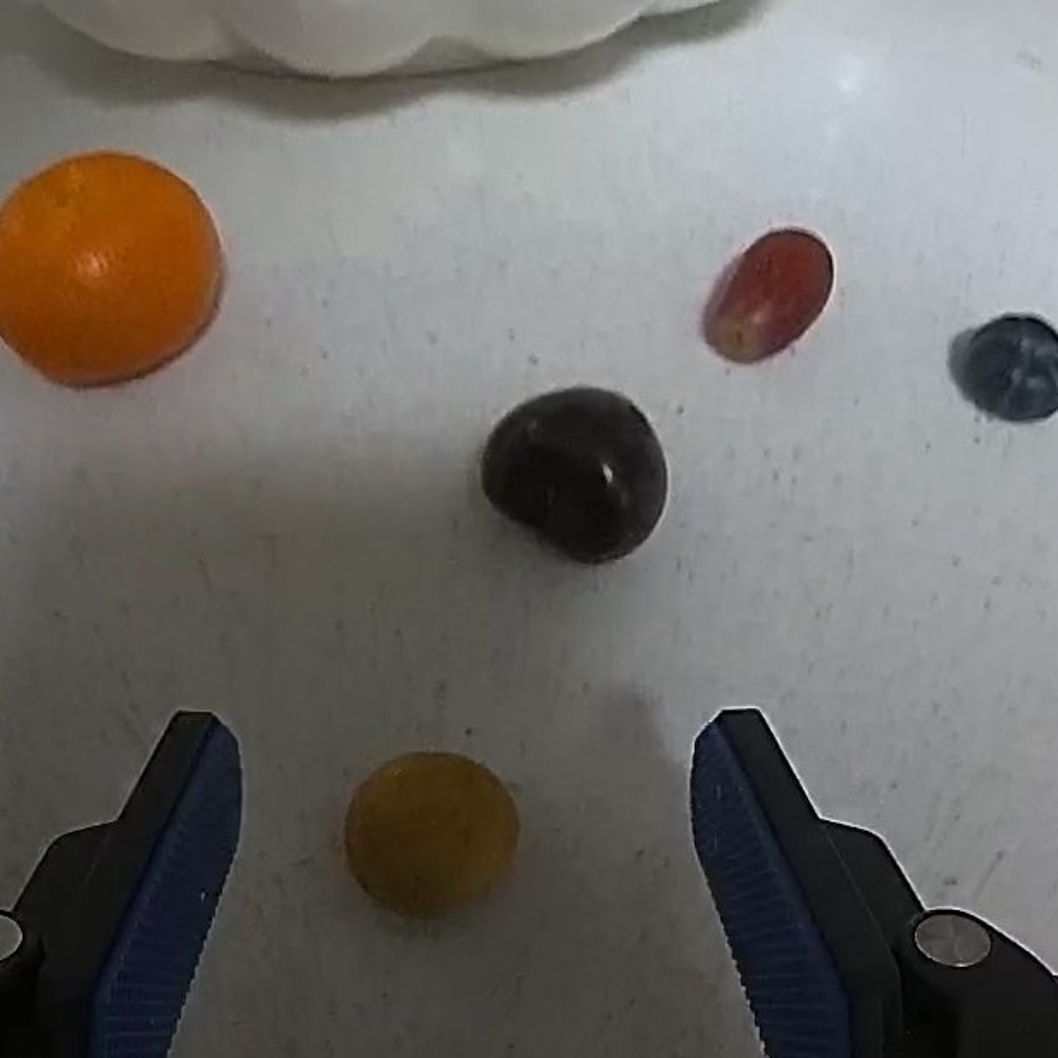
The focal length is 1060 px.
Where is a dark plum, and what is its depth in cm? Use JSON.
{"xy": [574, 471], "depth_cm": 15.8}
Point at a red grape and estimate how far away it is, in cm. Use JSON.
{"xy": [767, 293], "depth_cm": 19.0}
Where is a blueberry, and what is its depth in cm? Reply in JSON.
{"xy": [1014, 367], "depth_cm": 18.2}
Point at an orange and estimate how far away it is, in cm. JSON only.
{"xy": [100, 267], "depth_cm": 17.5}
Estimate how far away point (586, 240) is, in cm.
21.8
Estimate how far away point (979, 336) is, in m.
0.19
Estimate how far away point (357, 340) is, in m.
0.20
